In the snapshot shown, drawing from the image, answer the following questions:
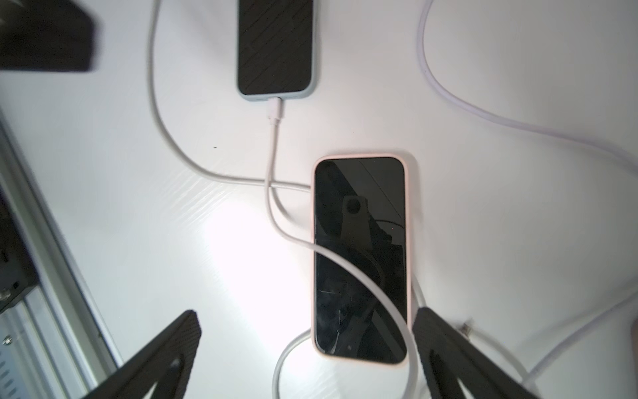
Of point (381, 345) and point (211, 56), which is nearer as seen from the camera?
point (381, 345)

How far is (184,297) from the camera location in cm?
21.8

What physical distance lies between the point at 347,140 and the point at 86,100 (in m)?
0.288

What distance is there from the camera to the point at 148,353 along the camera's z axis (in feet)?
0.220

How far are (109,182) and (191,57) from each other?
0.150 meters

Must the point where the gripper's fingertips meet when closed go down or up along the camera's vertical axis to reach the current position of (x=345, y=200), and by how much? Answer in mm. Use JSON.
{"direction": "up", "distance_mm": 47}

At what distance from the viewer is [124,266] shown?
23.2 cm

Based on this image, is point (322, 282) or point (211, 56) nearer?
point (322, 282)

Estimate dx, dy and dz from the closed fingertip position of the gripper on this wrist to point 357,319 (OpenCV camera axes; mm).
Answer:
(37, 40, 81)

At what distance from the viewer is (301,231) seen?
0.650ft

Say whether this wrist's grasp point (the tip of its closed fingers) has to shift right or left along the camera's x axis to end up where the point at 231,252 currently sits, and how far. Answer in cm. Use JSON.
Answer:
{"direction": "left", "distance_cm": 7.4}

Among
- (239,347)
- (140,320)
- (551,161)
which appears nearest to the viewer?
(551,161)

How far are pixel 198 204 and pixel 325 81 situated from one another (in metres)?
0.160

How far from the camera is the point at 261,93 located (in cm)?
20.0

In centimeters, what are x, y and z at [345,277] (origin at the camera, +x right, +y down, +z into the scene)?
(2.9, 6.1, 17.9)

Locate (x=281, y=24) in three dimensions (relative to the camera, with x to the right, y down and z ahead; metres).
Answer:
(-0.024, -0.140, 0.196)

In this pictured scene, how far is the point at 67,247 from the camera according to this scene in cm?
24.8

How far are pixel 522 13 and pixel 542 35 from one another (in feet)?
0.069

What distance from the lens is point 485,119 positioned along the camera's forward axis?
0.173m

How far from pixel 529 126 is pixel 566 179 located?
0.144ft

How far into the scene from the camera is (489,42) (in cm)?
17.3

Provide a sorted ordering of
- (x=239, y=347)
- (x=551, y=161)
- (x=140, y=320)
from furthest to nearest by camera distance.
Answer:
(x=140, y=320), (x=239, y=347), (x=551, y=161)

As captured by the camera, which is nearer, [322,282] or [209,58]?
[322,282]

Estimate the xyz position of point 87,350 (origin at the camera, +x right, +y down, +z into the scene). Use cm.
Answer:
(-23.6, 15.4, 23.8)

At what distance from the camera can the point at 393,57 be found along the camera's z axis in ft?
0.612

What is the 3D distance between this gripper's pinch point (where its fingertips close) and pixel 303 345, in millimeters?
123

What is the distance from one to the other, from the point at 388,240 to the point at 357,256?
26 mm
